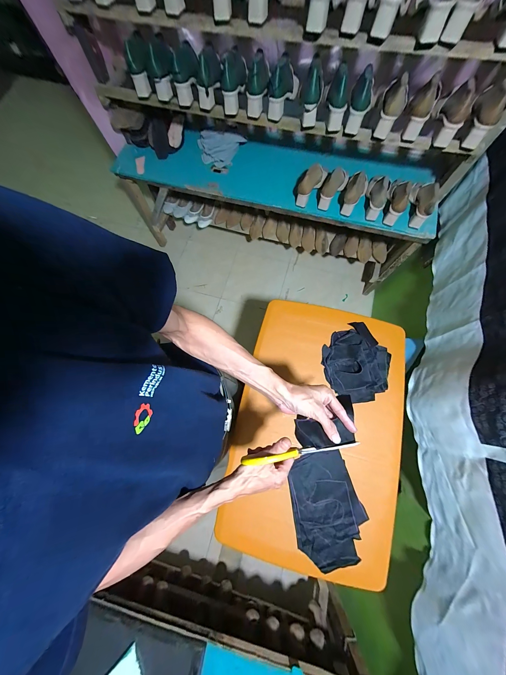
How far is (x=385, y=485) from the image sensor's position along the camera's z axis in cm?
64.4

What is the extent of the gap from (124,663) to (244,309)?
1.504 meters

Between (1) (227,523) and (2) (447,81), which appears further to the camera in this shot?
(2) (447,81)

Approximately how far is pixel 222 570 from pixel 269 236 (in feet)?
6.314

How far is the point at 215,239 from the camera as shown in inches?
66.73

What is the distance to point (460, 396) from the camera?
58.0 cm

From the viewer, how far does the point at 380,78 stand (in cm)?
85.8

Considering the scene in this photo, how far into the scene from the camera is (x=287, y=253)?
5.490ft

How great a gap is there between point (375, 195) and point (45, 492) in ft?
4.049

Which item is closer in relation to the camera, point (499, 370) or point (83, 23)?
point (499, 370)

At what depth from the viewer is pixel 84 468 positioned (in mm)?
160

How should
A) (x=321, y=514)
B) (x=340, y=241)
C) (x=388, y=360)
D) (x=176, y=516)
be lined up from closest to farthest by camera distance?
(x=176, y=516)
(x=321, y=514)
(x=388, y=360)
(x=340, y=241)

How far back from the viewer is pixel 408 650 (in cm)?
70.7

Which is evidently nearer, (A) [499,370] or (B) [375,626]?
(A) [499,370]

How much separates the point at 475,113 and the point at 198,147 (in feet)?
3.730

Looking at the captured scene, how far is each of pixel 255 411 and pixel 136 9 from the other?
1.268 meters

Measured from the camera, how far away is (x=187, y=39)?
76.5 cm

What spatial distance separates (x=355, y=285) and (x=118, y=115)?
5.240ft

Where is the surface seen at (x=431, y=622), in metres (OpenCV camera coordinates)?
(0.455, 0.727, 0.562)

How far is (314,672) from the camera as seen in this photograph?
24.70 inches

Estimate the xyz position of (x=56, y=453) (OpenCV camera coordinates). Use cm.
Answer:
(-12.7, 7.5, 14.2)

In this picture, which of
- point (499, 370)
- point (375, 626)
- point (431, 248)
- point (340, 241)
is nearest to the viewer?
point (499, 370)

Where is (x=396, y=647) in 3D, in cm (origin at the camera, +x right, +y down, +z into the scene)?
(47.2, 101.5, 72.3)
